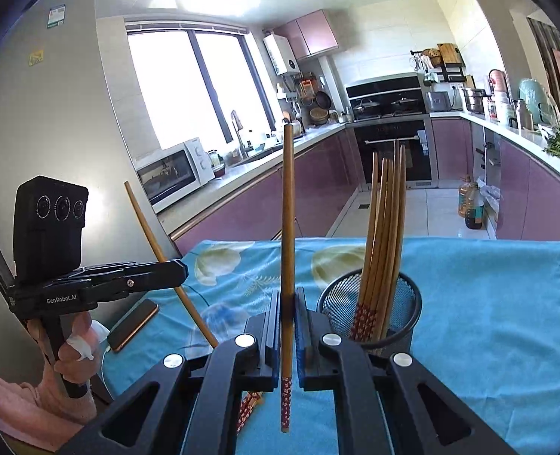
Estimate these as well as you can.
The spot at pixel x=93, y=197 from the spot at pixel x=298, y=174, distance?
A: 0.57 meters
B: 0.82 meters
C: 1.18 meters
C
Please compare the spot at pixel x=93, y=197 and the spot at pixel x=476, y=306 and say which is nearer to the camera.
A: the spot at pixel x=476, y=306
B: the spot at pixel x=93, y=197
A
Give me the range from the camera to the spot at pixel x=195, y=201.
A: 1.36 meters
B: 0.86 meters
B
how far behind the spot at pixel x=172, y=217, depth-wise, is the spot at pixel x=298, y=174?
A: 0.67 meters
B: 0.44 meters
A
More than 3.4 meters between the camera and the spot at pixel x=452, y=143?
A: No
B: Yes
A
